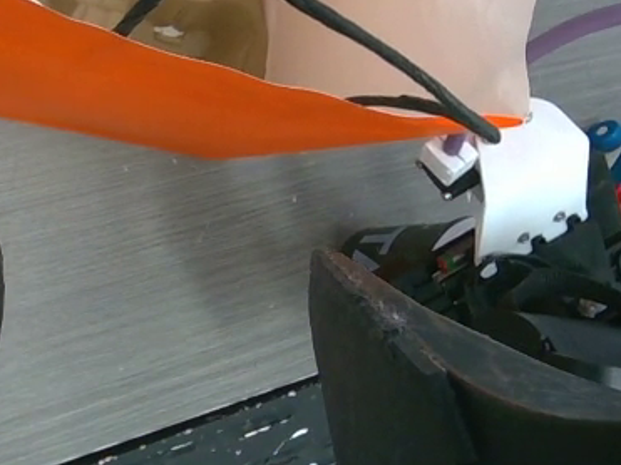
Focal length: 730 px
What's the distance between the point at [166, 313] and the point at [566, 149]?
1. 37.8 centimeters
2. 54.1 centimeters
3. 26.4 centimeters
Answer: 3. 26.4 centimeters
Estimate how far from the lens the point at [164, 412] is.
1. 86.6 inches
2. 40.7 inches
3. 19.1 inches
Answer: 3. 19.1 inches
